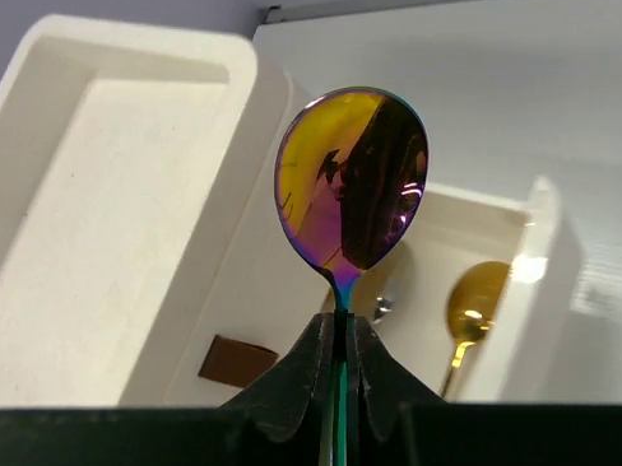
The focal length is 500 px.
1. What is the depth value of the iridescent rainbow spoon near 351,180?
approximately 121mm
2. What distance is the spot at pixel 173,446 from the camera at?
approximately 34mm
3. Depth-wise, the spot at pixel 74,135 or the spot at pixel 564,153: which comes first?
the spot at pixel 74,135
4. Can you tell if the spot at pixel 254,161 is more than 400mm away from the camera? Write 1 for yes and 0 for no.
0
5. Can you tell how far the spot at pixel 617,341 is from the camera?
approximately 312mm
